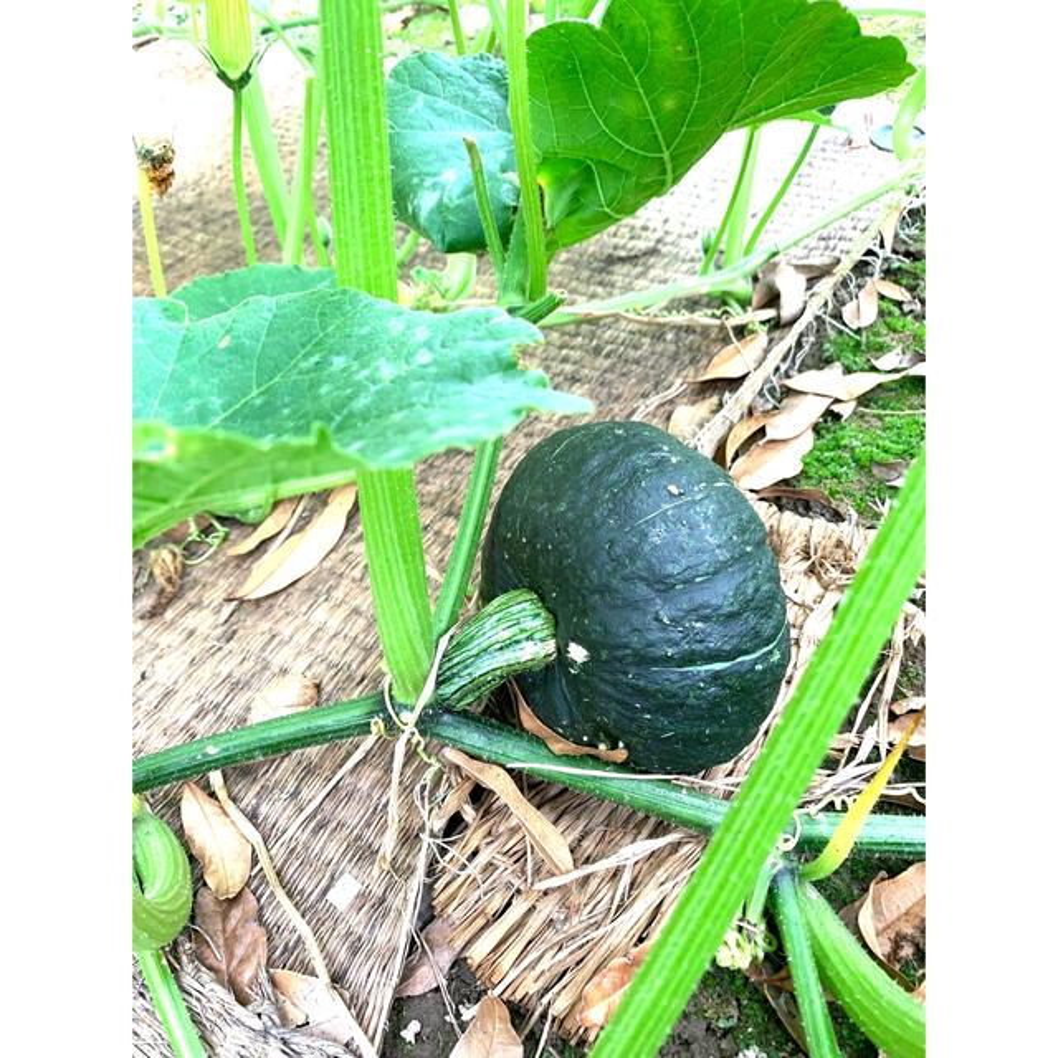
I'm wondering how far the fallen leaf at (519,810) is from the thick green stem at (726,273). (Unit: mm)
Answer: 406 mm.
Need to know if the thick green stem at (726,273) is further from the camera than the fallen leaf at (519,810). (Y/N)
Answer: Y.
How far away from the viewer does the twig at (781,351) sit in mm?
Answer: 1020 mm.
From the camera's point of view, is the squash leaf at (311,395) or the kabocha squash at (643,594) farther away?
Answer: The kabocha squash.
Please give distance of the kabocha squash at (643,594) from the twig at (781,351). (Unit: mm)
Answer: 307 mm.
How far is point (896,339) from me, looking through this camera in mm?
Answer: 1035 mm.
